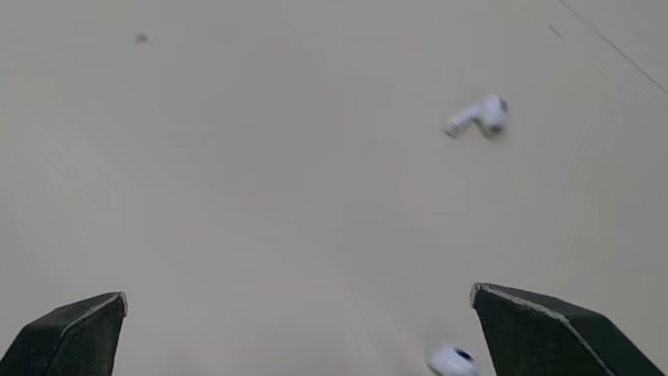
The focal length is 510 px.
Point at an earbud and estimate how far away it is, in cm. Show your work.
Pixel: (489, 113)
Opposite edges: (455, 116), (506, 116)
Apparent size = 506 - 455 = 51 px
Actual size: about 2.5 cm
Depth = focal length * actual size / apparent size = 510 * 2.5 / 51 = 25.0 cm
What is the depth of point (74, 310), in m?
0.087
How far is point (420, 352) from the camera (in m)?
0.178
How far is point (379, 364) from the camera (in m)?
0.176
